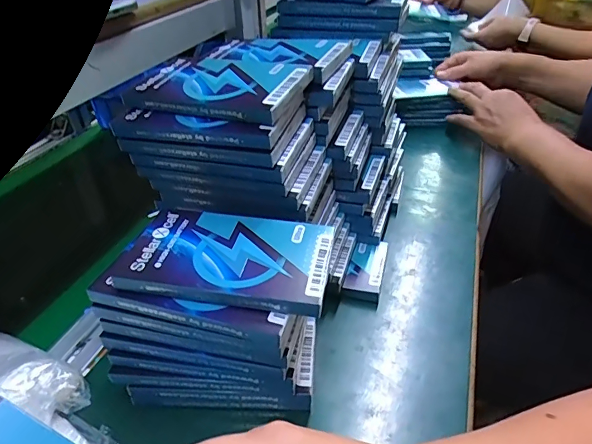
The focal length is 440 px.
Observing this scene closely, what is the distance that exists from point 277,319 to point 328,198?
17.2 centimetres

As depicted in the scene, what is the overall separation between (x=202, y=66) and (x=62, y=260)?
617mm

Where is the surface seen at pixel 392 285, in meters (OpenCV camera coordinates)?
(0.094, 0.062, 0.434)

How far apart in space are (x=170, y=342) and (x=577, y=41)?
103.2 cm

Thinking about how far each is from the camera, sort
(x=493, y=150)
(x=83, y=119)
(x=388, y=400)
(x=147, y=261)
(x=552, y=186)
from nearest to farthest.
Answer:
(x=147, y=261) → (x=388, y=400) → (x=552, y=186) → (x=493, y=150) → (x=83, y=119)

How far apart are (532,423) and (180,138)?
0.29m

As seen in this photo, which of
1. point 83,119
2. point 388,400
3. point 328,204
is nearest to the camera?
point 388,400

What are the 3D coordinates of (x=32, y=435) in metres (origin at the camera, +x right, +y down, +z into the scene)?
(-0.099, 0.080, 0.166)

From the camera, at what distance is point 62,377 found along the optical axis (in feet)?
1.06

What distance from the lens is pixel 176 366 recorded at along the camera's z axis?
30.9cm

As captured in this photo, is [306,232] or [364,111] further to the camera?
[364,111]

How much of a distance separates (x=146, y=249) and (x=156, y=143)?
9.2cm

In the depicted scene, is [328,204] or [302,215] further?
[328,204]

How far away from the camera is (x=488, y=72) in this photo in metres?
0.76

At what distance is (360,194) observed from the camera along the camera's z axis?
16.90 inches

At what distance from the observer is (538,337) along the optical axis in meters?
0.62

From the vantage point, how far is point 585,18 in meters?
0.88

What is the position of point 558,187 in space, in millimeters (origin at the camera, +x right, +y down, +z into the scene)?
(302, -39, 510)

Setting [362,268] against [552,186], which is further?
[552,186]

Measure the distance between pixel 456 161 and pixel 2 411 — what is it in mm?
619

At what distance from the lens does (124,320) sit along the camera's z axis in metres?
0.30

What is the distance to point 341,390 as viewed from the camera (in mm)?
345

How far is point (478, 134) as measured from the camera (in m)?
0.66
